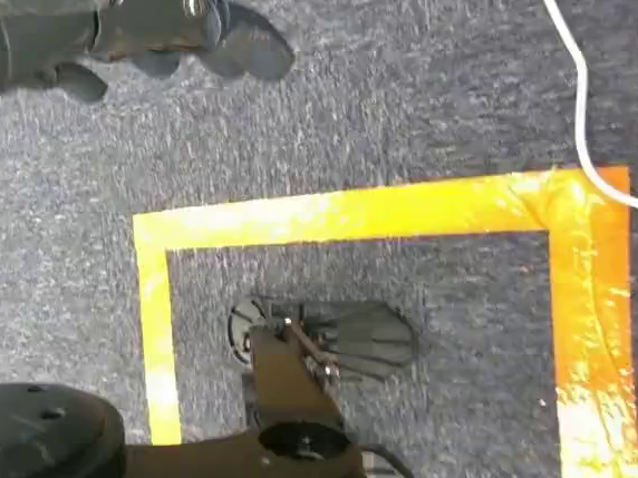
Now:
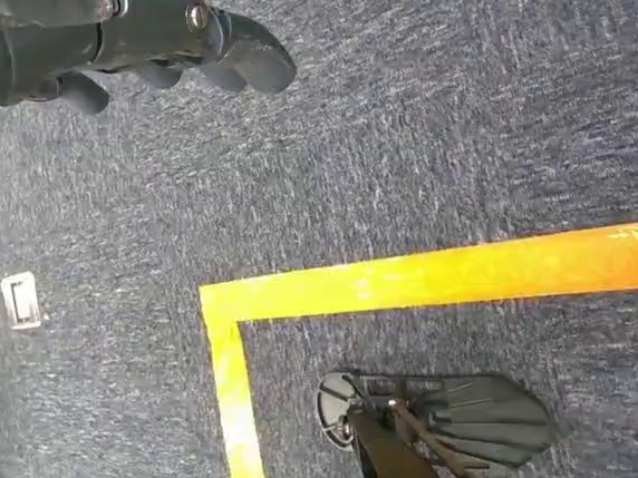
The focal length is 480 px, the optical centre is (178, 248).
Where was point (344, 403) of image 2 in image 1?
[249, 324]
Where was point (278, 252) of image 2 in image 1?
[207, 186]
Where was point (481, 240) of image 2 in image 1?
[380, 183]
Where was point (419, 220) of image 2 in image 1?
[332, 162]
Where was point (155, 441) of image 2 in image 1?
[82, 361]
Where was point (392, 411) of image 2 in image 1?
[287, 329]
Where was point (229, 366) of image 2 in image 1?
[153, 291]
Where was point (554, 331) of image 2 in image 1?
[428, 266]
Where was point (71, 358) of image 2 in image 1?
[8, 281]
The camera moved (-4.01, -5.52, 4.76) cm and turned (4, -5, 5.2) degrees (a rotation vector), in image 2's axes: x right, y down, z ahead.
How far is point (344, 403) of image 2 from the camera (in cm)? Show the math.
In image 1: (249, 324)
Lens distortion: small
Corrected for the turn = (249, 324) rotated by (-4, 5, -5.2) degrees = (302, 351)
Disparity in y = 351 - 403 = -52 px
Pixels from centre = 351 - 248 = 103 px
Depth = (focal length * move down - pixels from centre * move ahead) / disparity = (480 * (-5.52) - 103 * 4.76) / (-52) = (-2649.6 - 490.28) / (-52) = -3139.88 / (-52) = 60.4 cm
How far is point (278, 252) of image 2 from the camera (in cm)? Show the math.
In image 1: (207, 186)
Lens distortion: small
Corrected for the turn = (207, 186) rotated by (-4, 5, -5.2) degrees = (245, 215)
Disparity in y = 215 - 252 = -37 px
Pixels from centre = 215 - 248 = -33 px
Depth = (focal length * move down - pixels from centre * move ahead) / disparity = (480 * (-5.52) - (-33) * 4.76) / (-37) = (-2649.6 - (-157.08)) / (-37) = -2492.52 / (-37) = 67.4 cm
